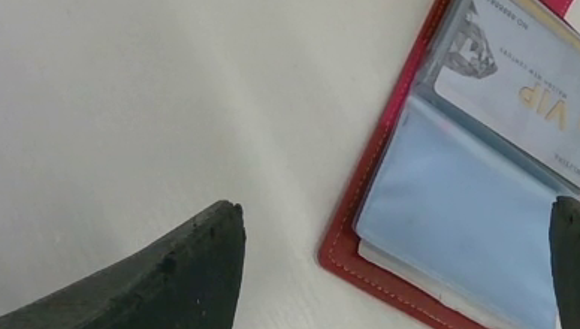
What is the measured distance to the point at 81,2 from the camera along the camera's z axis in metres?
0.213

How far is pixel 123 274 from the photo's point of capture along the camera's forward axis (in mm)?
106

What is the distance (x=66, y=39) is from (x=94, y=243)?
0.205 ft

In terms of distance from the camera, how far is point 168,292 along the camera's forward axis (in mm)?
105

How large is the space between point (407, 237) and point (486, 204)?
39mm

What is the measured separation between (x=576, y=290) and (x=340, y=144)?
12.9 centimetres

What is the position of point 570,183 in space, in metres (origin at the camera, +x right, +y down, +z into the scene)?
(0.118, 0.008, 0.257)

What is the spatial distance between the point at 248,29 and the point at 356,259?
3.52 inches

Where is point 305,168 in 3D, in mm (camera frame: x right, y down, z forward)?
(6, 1, 231)

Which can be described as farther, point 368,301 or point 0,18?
point 368,301

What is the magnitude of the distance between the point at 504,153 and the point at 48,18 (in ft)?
0.557

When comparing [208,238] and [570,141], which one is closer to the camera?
[208,238]

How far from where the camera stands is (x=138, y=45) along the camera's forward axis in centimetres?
21.7

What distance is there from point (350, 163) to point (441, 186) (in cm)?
3.6

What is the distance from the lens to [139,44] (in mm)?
217

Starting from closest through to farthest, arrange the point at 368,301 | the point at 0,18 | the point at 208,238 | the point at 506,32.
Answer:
1. the point at 208,238
2. the point at 0,18
3. the point at 368,301
4. the point at 506,32

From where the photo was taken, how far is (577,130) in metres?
0.259

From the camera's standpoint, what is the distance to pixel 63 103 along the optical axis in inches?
8.11

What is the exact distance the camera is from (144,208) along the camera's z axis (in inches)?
8.22

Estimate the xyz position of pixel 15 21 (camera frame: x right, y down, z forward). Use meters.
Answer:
(-0.080, -0.043, 0.205)

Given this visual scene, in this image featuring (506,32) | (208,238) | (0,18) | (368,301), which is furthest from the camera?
(506,32)

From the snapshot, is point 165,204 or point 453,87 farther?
point 453,87

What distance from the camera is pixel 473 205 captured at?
0.243 meters
